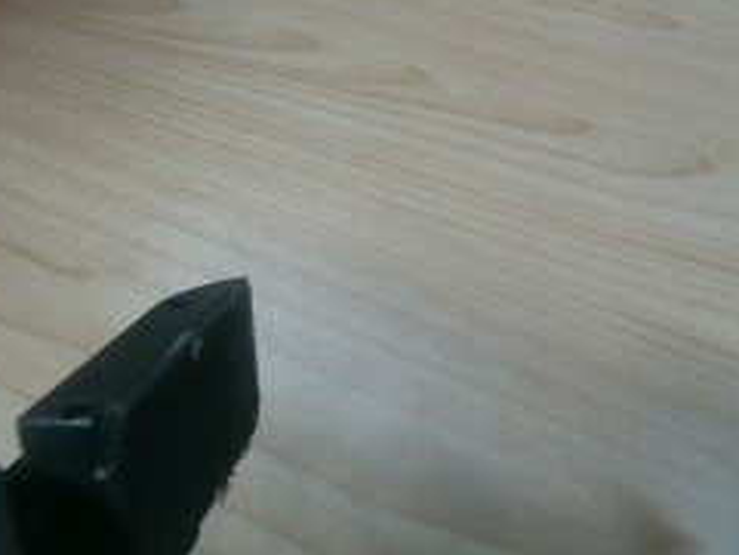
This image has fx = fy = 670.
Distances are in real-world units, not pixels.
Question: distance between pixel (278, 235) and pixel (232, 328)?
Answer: 7 centimetres or so.

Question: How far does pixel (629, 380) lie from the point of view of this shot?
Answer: It's roughly 13 centimetres from the lens.

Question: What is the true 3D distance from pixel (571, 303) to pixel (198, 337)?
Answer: That's roughly 9 centimetres.

